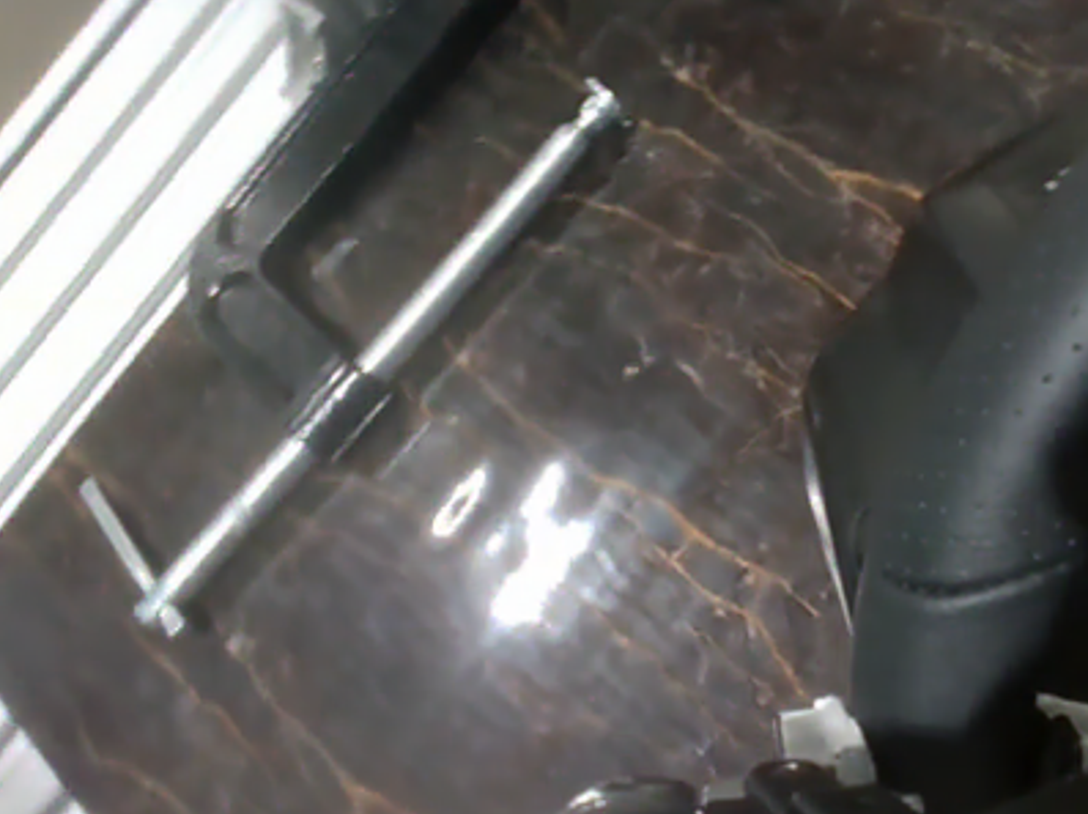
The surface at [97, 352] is 0.0 cm above the table.
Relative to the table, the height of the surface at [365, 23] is 1.6 cm.
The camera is 41.3 cm above the table.
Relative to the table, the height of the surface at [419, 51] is 1.6 cm.
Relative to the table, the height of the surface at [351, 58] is 1.7 cm.
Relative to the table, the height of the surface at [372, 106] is 1.6 cm.
